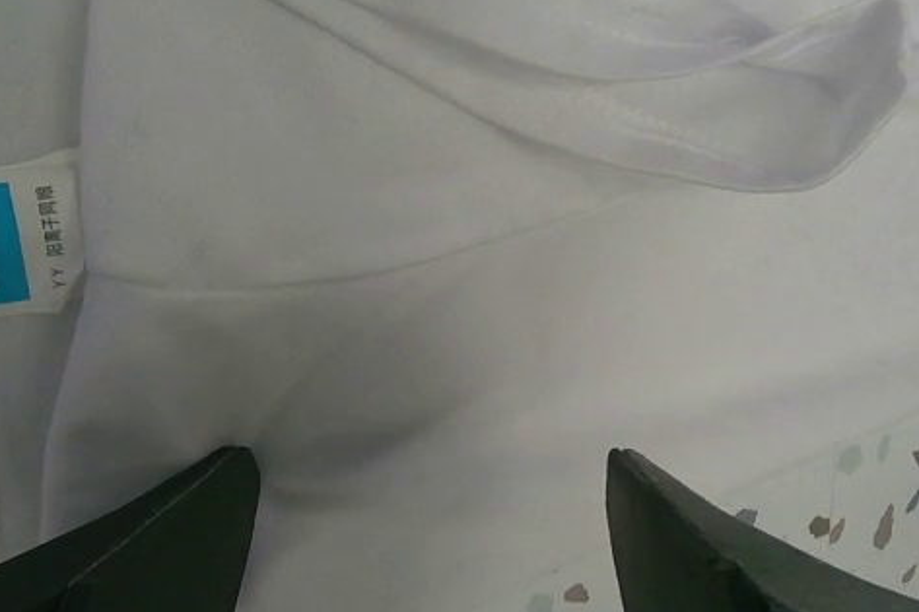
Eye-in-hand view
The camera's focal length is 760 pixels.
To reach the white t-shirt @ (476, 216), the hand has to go right.
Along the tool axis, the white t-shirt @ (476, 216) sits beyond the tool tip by 4.6 cm.
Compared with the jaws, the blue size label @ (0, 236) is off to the left.
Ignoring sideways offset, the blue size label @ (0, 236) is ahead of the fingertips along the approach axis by 1.1 cm.
